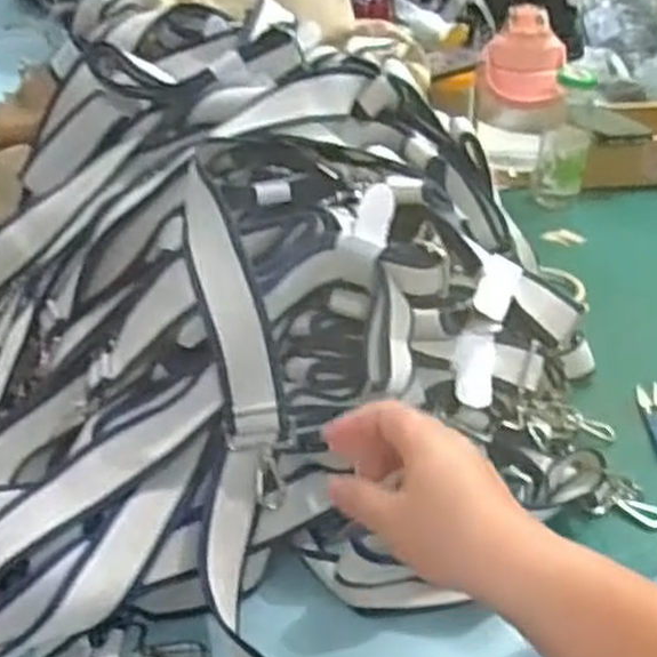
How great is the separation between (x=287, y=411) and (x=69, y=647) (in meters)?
0.187

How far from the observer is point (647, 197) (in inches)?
43.85

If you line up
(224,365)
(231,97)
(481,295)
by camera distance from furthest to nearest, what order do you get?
(231,97)
(481,295)
(224,365)

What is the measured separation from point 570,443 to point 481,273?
160mm

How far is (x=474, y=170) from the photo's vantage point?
0.740 metres

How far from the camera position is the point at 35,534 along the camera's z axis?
50.9 cm

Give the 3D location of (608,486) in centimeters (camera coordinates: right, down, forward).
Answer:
(20.5, 11.6, 60.7)

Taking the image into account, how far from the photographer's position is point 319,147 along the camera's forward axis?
2.070ft

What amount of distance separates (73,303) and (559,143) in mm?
644

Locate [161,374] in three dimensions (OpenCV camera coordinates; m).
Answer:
(-0.109, 0.032, 0.585)

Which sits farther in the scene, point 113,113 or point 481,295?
point 113,113

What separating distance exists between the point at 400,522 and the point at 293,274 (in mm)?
196

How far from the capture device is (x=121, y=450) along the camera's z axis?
21.18 inches

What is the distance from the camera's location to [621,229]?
1081 mm

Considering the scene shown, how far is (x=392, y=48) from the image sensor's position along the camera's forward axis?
915 millimetres

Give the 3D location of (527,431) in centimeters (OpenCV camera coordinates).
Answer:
(14.6, 7.6, 61.9)

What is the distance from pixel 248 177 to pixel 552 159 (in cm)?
54.5

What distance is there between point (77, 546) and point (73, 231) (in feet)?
0.867

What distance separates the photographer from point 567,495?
0.589 meters

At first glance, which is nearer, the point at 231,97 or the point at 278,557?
the point at 278,557

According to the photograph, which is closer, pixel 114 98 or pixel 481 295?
pixel 481 295

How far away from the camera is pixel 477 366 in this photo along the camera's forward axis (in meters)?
0.589

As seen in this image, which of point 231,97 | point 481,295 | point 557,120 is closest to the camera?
point 481,295
